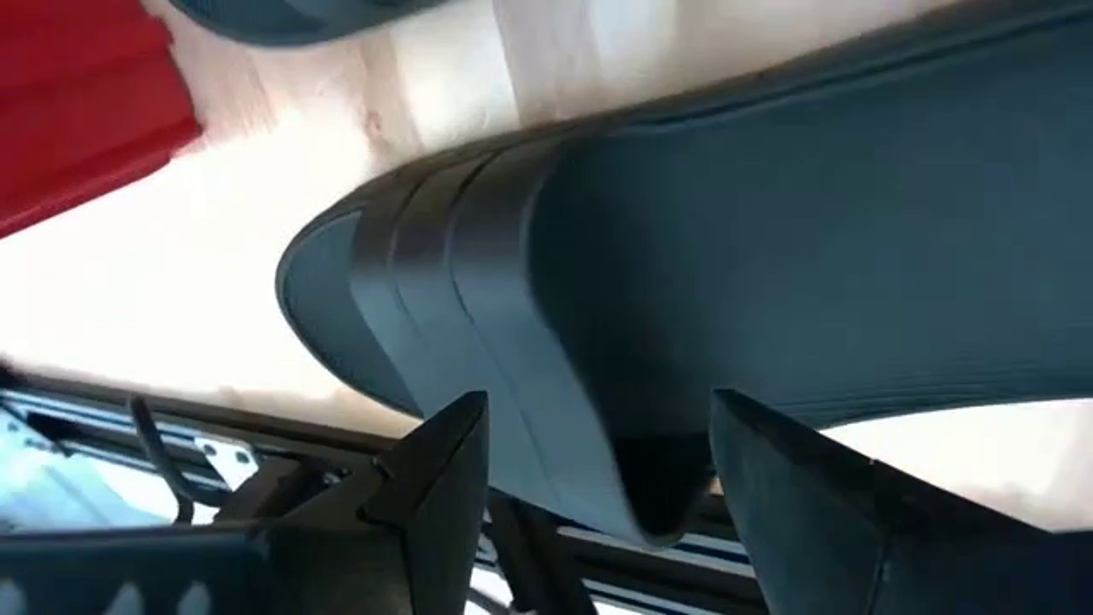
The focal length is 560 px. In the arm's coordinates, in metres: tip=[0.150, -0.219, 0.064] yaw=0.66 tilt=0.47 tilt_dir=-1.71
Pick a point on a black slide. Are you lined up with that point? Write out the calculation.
Black slide: at (794, 238)
Going straight down, the gripper lands at: (662, 256)
Error right in the picture ≈ 0.032 m
Error up in the picture ≈ 0.010 m
Picture right, in the arm's axes = (cos(yaw), sin(yaw)) = (cos(0.66), sin(0.66)) = (0.790, 0.613)
Picture up, in the arm's axes = (-sin(yaw), cos(yaw)) = (-0.613, 0.790)
Move = error right × picture right + error up × picture up = 0.032 × (0.790, 0.613) + 0.010 × (-0.613, 0.790) = (0.019, 0.028) m
Goal = tip + move = (0.150, -0.219) + (0.019, 0.028) = (0.169, -0.191) m
Distance to move = √(0.019² + 0.028²) = 0.034 m
Lined up (within 0.02 m)? 0.034 ≥ 0.02, so no
